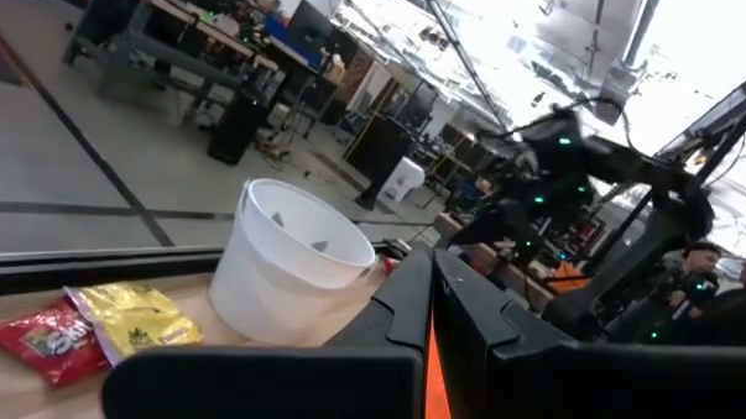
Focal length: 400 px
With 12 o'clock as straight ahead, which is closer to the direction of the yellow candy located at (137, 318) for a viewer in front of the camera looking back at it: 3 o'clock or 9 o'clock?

3 o'clock

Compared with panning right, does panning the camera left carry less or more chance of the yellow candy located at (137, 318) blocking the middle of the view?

more

